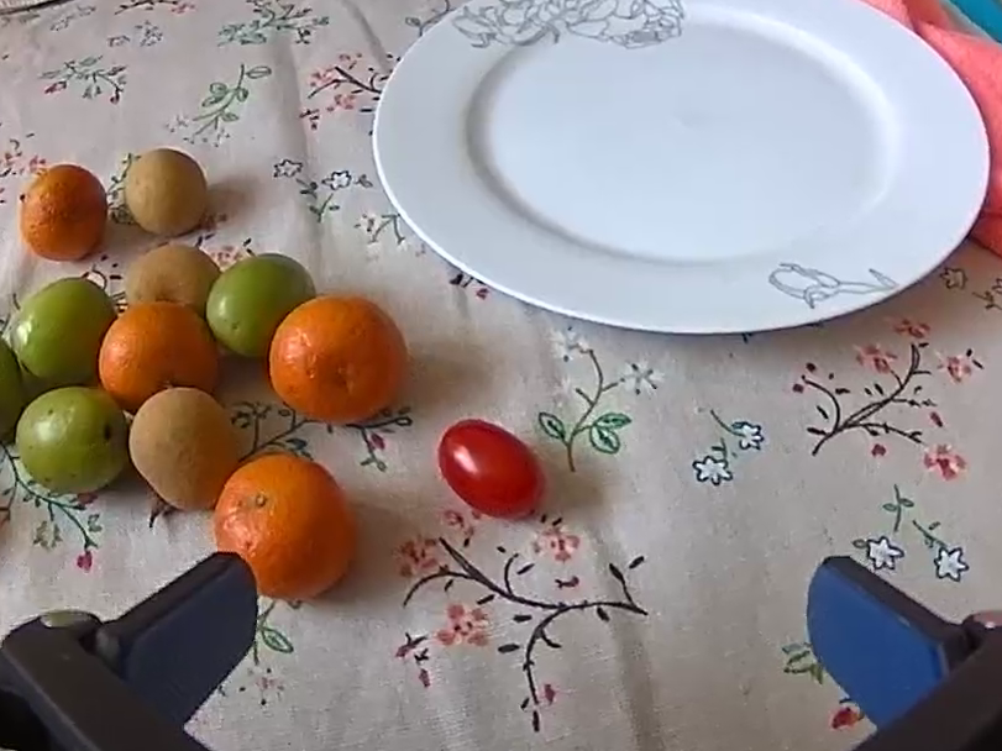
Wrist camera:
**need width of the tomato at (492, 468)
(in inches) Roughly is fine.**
Looks like 1 inch.

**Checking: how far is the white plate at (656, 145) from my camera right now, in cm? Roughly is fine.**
I'd say 29 centimeters.

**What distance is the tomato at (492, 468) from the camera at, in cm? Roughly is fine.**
Approximately 21 centimeters.

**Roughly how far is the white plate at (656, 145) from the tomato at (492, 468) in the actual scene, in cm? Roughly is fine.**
Estimated: 14 centimeters.

